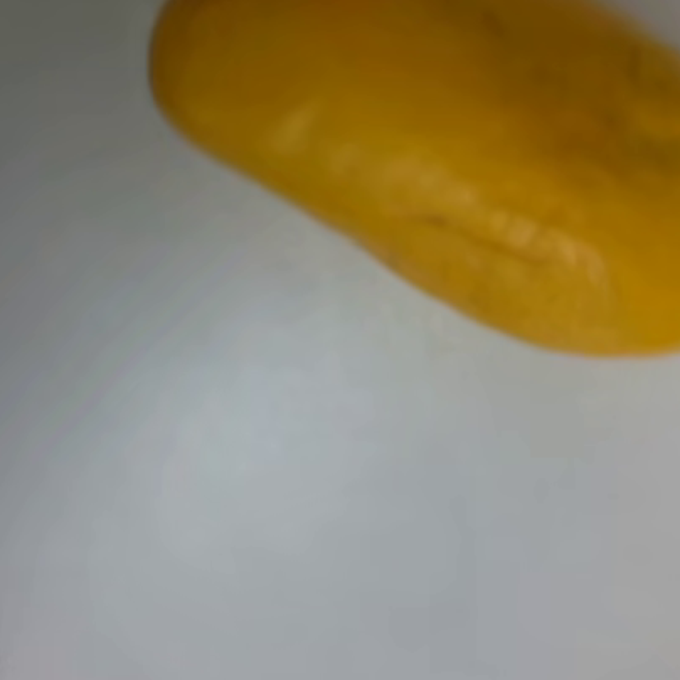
> How much lateral travel brings the tool tip in line with the mango located at <470, 157>?
Right 16 mm
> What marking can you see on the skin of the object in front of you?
A thin, dark crease
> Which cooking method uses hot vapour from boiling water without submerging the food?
Steaming
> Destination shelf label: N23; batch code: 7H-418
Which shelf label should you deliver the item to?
N23
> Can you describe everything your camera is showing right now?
A rounded, elongated yellow-orange object that looks like a mango fills the upper right and runs out of view. The rest is a plain pale grey or white surface, with softer shadow toward the left. The whole view is blurry.
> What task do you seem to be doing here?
Possibly picking up or placing produce
> what's the forward distance to the mango located at <470, 157> from the fingertips along the gripper's pointing direction
65 mm
